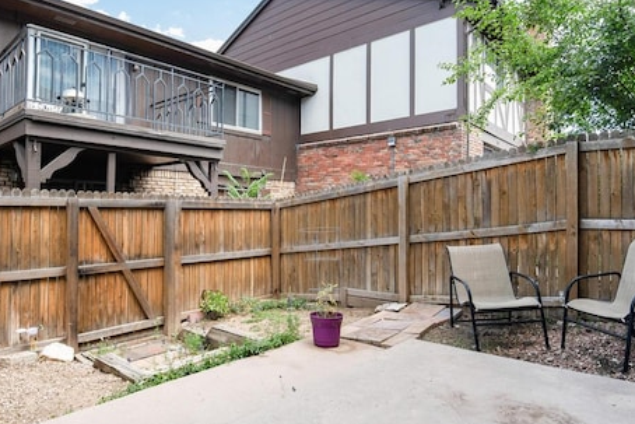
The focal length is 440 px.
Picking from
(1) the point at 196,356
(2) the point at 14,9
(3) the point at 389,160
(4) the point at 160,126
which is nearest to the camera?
(1) the point at 196,356

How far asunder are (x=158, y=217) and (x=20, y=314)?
80.4 inches

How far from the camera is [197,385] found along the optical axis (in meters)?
3.21

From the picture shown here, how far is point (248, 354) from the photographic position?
406 cm

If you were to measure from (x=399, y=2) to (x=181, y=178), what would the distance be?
7.34 m

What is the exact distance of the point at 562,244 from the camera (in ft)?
15.5

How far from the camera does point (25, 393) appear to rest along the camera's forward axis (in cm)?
341

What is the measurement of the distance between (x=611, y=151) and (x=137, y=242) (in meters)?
5.37

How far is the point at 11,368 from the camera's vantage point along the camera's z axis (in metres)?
3.98

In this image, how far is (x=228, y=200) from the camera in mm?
6992

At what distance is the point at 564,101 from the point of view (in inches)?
220

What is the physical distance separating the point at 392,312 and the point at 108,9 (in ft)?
29.8

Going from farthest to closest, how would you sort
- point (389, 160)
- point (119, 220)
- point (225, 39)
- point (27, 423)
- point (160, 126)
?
point (225, 39)
point (389, 160)
point (160, 126)
point (119, 220)
point (27, 423)

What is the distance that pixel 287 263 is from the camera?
7.68 meters

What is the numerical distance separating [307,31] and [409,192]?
31.6 feet

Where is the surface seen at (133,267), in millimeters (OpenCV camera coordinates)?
(-2409, 732, 5567)

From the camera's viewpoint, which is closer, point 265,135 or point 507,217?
point 507,217

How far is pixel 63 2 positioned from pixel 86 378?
701 cm

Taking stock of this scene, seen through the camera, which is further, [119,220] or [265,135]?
[265,135]

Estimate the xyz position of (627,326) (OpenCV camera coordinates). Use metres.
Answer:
(2.51, 0.94, 3.92)

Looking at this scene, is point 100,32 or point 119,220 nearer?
point 119,220

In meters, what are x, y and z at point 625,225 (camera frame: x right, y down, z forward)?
(2.82, 0.13, 4.41)

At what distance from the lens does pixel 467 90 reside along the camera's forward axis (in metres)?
11.0
